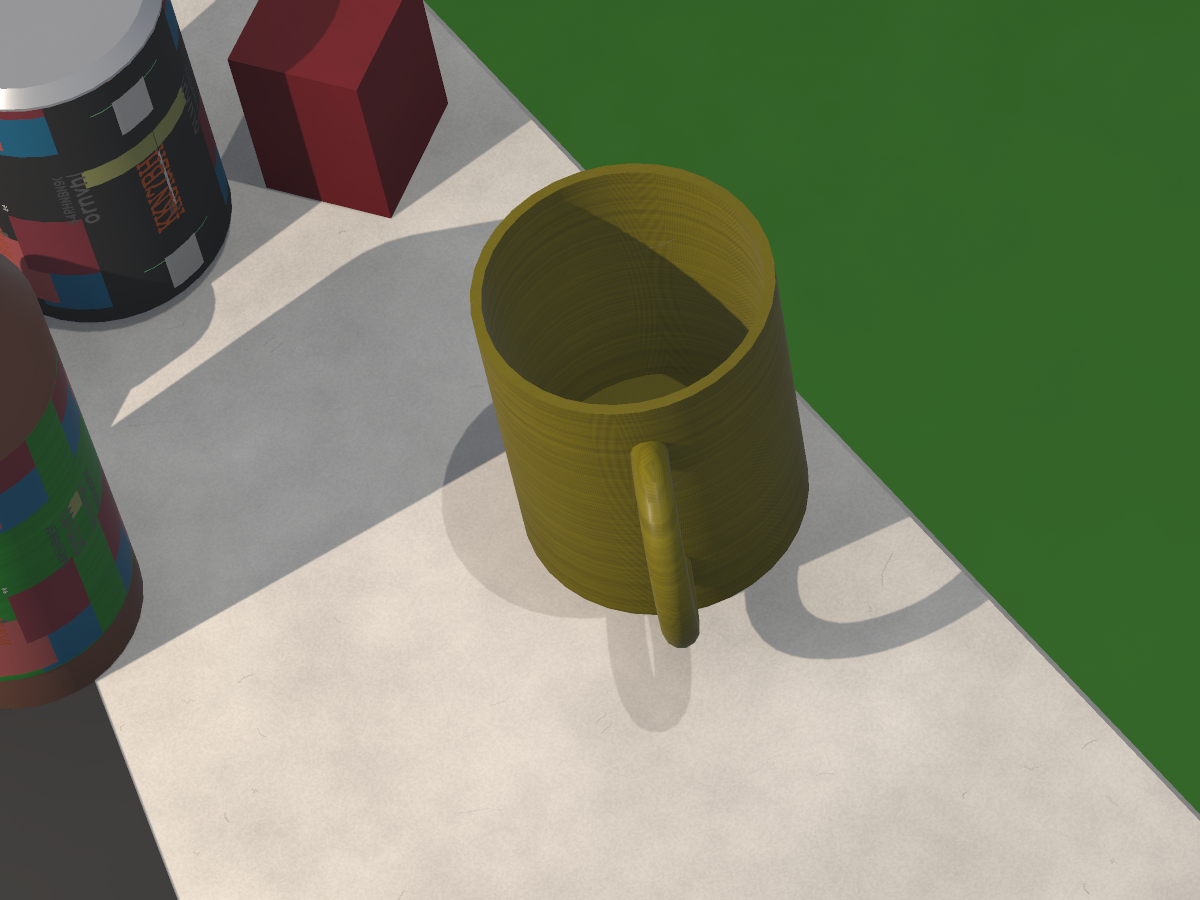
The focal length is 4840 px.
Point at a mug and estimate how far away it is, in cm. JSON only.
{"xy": [637, 330], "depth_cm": 134.8}
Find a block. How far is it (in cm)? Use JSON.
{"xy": [339, 97], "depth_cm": 137.0}
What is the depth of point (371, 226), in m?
1.41
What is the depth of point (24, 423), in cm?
124.4
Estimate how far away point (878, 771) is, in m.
1.29
